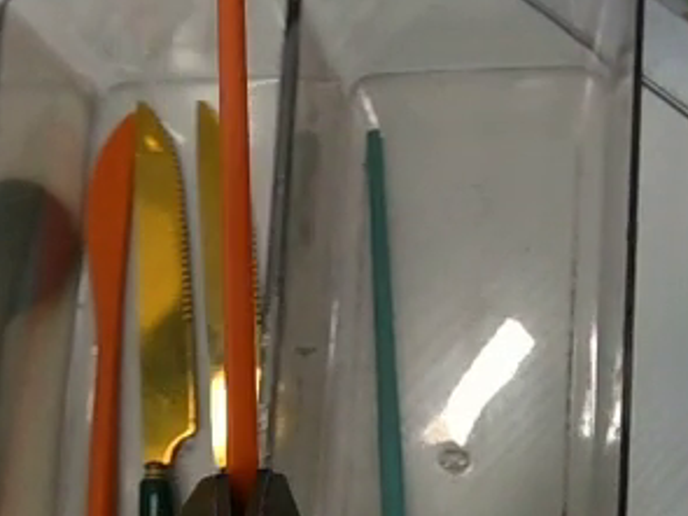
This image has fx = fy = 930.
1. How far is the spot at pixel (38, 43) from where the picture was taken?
about 25.6cm
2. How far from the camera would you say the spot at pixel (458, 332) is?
about 26.1cm
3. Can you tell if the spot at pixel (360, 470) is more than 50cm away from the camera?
no
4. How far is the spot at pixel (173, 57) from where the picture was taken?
about 27.9cm
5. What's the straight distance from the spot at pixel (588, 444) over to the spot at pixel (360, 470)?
about 6.2cm
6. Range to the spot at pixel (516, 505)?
about 24.7cm
